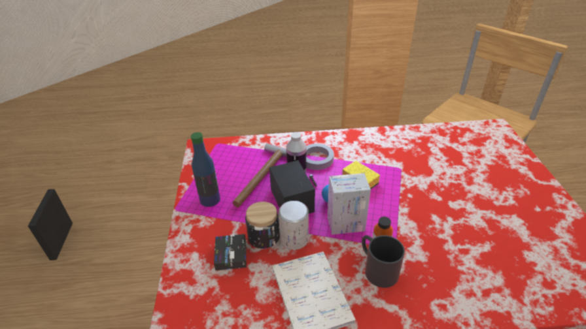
the mug at x=386, y=253 further than 50 cm from cam
A) No B) Yes
B
Distance between the box at x=292, y=185 and the jar at x=262, y=225 please
A) 8.3 cm B) 16.2 cm
B
Which is closer to where the photo was taken from, pixel x=278, y=156 or the box at x=292, y=185?
A) the box at x=292, y=185 B) pixel x=278, y=156
A
Length of the straight line joining pixel x=570, y=215 and the mug at x=386, y=253?
A) 168.6 cm B) 96.5 cm C) 55.2 cm
C
Seen from the camera, which is farther off, pixel x=353, y=172 or pixel x=287, y=233?
A) pixel x=353, y=172 B) pixel x=287, y=233
A
Distance of pixel x=199, y=183 from the lens?
A) 53.9 cm B) 113.1 cm C) 498.0 cm D) 237.3 cm
B
How do pixel x=570, y=215 and pixel x=390, y=241 compare, which is closer to the camera?
A) pixel x=570, y=215 B) pixel x=390, y=241
B
